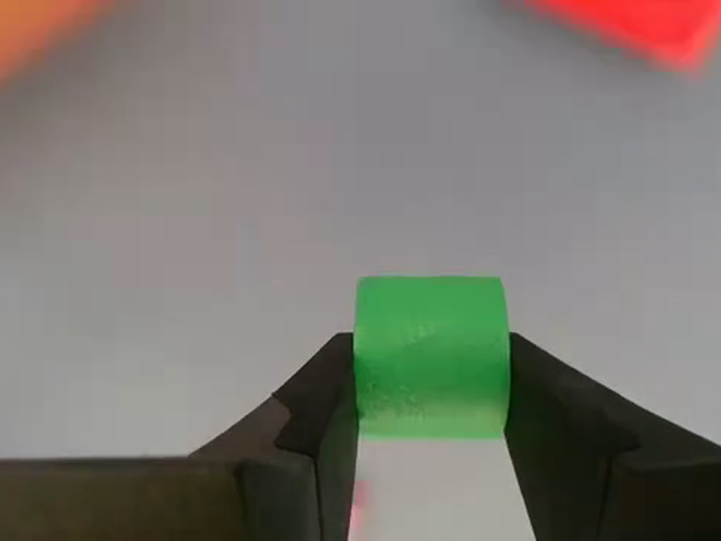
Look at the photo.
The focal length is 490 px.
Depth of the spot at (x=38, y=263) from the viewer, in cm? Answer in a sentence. Measured from the camera, the spot at (x=38, y=263) is 18.7 centimetres away.
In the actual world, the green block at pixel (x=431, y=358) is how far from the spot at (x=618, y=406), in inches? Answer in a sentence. The segment joining the green block at pixel (x=431, y=358) and the spot at (x=618, y=406) has a length of 1.3 inches.
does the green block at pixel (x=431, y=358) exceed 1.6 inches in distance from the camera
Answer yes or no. yes
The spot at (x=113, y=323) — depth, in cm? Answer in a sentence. From the viewpoint of this photo, the spot at (x=113, y=323) is 20.0 centimetres away.
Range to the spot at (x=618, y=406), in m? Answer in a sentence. From the lens, the spot at (x=618, y=406) is about 0.068 metres away.
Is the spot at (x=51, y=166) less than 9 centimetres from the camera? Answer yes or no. no
